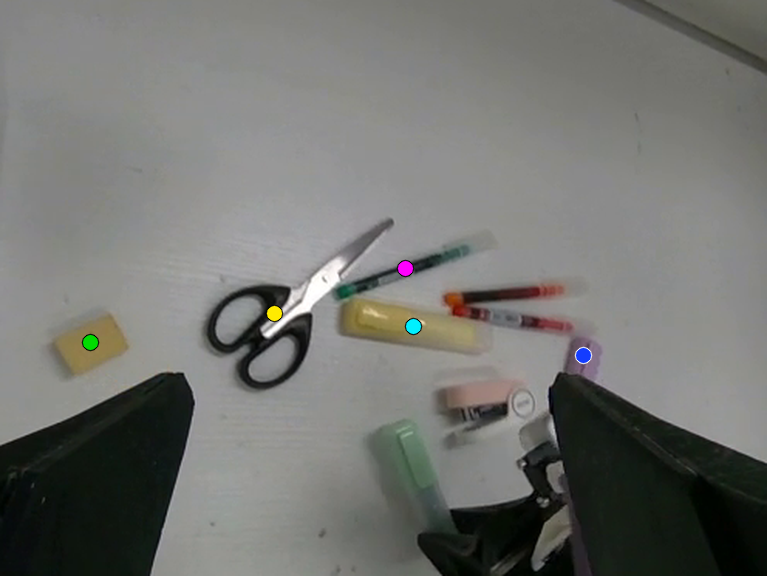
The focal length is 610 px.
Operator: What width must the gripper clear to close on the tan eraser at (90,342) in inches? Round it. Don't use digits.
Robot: One inch.
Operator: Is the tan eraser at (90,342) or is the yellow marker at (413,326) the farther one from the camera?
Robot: The yellow marker.
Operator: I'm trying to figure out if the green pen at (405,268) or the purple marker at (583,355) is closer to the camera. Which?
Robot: The green pen.
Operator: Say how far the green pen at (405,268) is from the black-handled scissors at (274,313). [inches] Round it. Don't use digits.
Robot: Four inches.
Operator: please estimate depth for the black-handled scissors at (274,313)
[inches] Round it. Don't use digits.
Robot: Fifteen inches.
